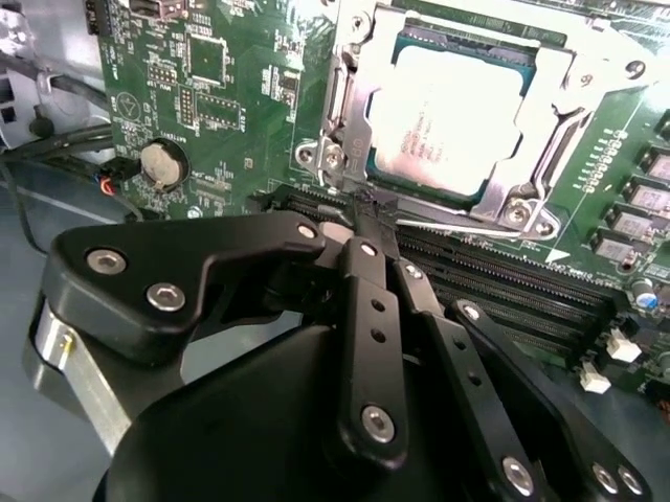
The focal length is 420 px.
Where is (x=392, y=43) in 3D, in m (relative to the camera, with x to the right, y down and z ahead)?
(0.018, -0.064, 0.129)

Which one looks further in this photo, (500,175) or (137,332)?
(500,175)

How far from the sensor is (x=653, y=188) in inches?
5.00

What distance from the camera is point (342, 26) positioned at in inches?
5.21

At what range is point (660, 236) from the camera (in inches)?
5.52

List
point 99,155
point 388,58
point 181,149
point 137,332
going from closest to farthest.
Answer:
point 137,332 < point 388,58 < point 181,149 < point 99,155

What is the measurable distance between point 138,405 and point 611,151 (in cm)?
14.7

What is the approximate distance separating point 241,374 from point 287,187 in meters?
0.118

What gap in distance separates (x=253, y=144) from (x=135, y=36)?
0.062 metres

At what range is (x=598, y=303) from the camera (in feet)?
0.520

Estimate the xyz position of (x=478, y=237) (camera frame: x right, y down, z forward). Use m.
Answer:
(0.057, -0.004, 0.162)

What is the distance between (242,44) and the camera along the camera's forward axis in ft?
0.495

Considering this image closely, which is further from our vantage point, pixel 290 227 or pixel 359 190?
pixel 359 190

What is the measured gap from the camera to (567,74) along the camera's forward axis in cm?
12.0

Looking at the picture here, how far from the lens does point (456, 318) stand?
115 millimetres

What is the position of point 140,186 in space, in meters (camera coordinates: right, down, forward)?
(-0.096, -0.031, 0.206)

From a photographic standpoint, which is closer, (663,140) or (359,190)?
(663,140)

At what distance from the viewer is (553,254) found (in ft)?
0.512

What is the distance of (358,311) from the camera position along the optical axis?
0.284ft

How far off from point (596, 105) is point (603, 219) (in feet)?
0.135

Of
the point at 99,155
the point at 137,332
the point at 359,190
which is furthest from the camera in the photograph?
the point at 99,155

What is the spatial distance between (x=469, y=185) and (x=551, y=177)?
2.6cm

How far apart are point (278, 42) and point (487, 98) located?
0.244 feet
